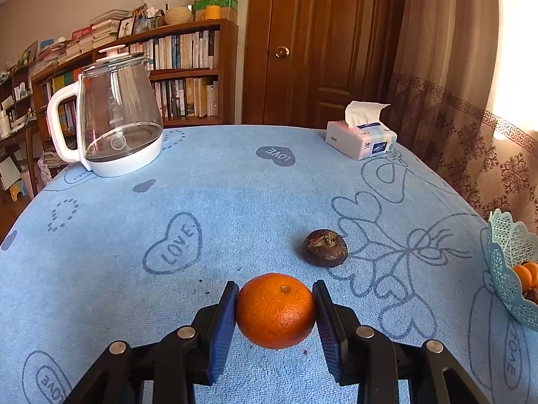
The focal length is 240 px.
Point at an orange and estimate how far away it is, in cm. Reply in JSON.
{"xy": [274, 312], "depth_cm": 9.9}
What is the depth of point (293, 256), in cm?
22.7
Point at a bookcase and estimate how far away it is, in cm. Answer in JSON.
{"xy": [220, 106], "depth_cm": 106.2}
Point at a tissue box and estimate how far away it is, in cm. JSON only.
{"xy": [364, 141], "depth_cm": 38.3}
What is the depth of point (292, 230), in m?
0.253
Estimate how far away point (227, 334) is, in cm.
9.1
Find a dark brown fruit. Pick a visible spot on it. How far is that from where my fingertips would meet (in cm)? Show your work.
Where the fingertips would meet: at (275, 288), depth ≈ 13.1 cm
Dark brown fruit: at (326, 249), depth ≈ 21.0 cm
Ahead = object depth - fingertip depth = 21.0 - 13.1 = 7.9 cm
Right of the fingertips ≈ 4.6 cm
Down from the fingertips ≈ -1.4 cm
Straight-line distance = sqrt(ahead^2 + right^2 + down^2) = sqrt(7.9^2 + 4.6^2 + (-1.4)^2) = 9.2 cm
